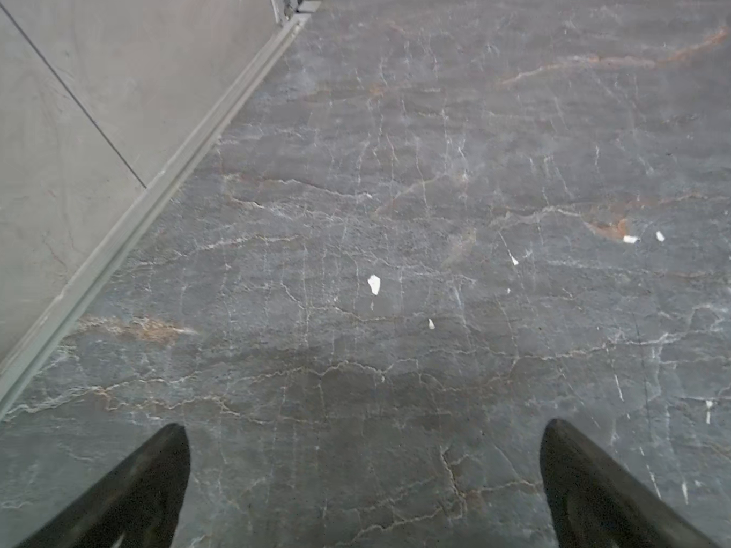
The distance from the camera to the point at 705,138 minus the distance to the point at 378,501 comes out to 0.066 m.
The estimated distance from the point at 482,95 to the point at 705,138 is 0.131 m.
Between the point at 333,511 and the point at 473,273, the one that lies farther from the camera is the point at 473,273.
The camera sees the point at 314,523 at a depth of 0.138 m.
